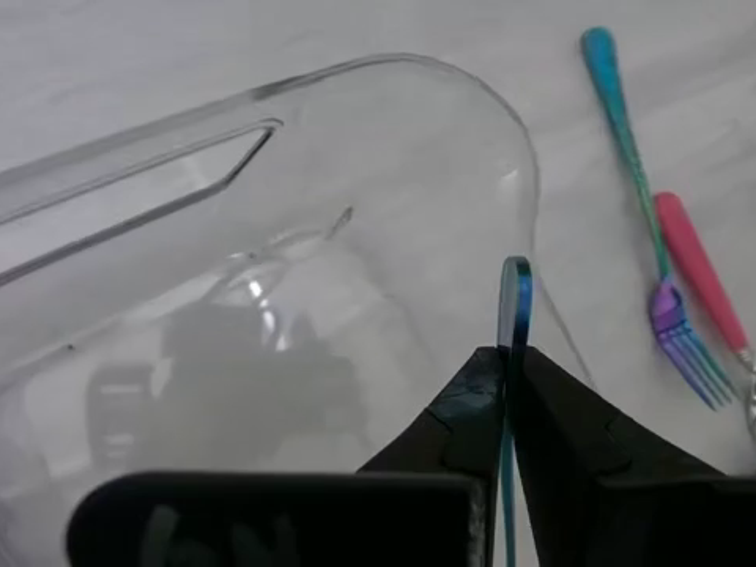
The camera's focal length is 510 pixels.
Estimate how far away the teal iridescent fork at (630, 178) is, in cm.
27.0
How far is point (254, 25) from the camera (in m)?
0.194
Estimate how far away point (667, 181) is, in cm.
28.0
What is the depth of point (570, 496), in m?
0.067
